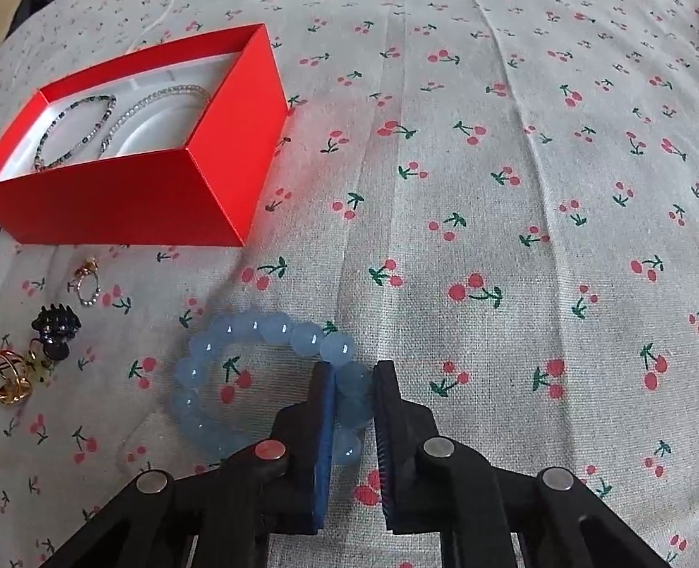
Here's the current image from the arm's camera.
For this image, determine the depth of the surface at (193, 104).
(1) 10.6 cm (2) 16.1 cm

(2)

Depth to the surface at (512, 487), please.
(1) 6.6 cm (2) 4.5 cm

(1)

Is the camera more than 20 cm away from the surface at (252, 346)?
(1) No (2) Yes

(1)

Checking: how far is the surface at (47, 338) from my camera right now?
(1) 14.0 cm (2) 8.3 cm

(1)

